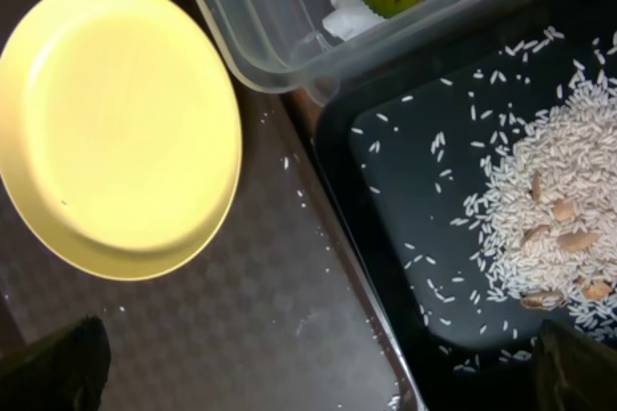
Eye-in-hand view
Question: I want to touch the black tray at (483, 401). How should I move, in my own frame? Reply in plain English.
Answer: It's 9.6 centimetres to the right, 13.8 centimetres down and 10.5 centimetres forward.

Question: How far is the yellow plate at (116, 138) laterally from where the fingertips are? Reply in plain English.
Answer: Should be 13.4 centimetres to the left.

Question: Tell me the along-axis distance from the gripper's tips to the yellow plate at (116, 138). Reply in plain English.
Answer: 20.5 centimetres forward.

